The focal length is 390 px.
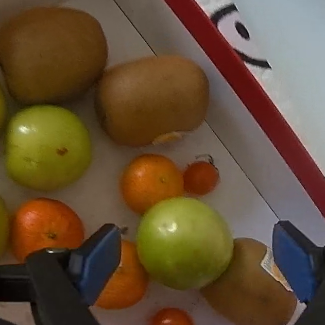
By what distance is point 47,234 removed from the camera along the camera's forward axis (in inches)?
7.34

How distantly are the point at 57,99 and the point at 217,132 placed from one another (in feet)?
0.383

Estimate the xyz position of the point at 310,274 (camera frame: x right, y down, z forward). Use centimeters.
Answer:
(4.3, 3.3, 10.3)

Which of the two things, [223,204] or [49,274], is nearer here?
[49,274]

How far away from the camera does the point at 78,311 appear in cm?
7.4

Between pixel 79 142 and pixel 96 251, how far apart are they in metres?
0.088

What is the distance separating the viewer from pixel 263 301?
0.203 m

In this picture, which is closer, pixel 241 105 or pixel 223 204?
pixel 241 105

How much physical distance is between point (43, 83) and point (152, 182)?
0.082m

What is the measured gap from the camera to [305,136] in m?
0.297

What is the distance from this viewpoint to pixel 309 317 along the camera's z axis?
2.65 inches

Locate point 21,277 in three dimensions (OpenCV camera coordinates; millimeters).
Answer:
(-38, 31, 96)

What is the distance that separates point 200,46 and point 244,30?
0.082m

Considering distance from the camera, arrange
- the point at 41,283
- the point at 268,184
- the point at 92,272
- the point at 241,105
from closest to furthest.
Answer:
the point at 41,283 < the point at 92,272 < the point at 241,105 < the point at 268,184

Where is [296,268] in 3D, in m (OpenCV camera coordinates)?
(0.043, 0.035, 0.117)

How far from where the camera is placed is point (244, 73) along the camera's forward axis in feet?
0.693

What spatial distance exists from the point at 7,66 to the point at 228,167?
161 mm

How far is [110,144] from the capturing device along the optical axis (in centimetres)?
23.9

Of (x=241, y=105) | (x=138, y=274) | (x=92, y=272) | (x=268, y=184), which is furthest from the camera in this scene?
(x=268, y=184)

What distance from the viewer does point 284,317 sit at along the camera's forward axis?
0.688 ft

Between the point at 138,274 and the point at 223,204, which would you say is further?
the point at 223,204

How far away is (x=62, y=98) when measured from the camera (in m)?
0.202

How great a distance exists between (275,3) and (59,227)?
0.992 feet
